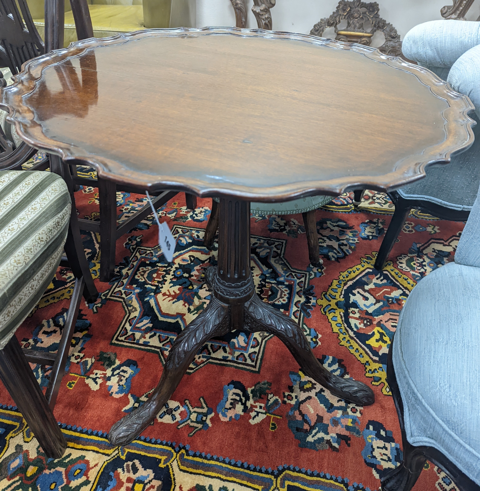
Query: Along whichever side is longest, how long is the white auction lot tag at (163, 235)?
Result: About 12.4 cm
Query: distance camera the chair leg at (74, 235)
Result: About 129.4 cm
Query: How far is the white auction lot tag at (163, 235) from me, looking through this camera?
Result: About 84.3 cm
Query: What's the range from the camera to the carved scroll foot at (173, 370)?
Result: About 118.2 cm
